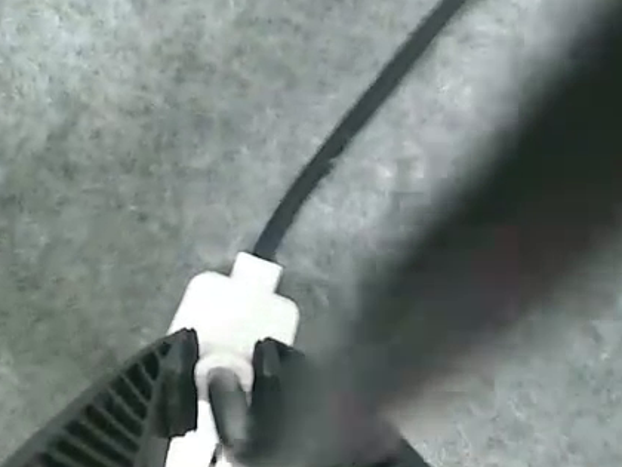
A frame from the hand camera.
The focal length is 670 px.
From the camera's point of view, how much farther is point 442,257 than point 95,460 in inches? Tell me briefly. Point 442,257 sits 3.3 in further back.
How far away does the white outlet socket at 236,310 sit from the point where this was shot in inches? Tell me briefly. Roughly 6.0 in.
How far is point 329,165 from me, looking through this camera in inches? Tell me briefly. About 6.8 in from the camera.
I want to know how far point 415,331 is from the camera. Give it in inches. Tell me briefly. About 6.8 in.
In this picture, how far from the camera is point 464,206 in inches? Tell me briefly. I'd estimate 6.8 in.
